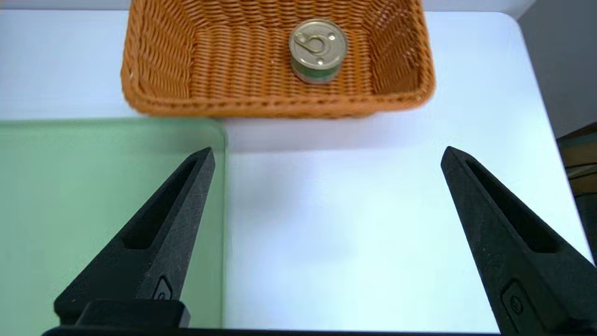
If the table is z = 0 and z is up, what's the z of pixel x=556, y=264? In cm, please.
Approximately 26.3 cm.

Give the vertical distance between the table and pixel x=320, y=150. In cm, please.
Approximately 0.0 cm.

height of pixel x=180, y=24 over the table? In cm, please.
Approximately 3.5 cm.

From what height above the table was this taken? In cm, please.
Approximately 33.1 cm.

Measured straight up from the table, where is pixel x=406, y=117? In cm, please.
Approximately 0.0 cm.

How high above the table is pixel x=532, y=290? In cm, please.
Approximately 26.1 cm.

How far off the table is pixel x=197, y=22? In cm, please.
Approximately 2.1 cm.

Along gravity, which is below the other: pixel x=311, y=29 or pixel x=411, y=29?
Pixel x=311, y=29.

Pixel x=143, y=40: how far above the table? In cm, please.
Approximately 8.0 cm.

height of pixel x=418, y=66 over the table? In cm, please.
Approximately 8.7 cm.

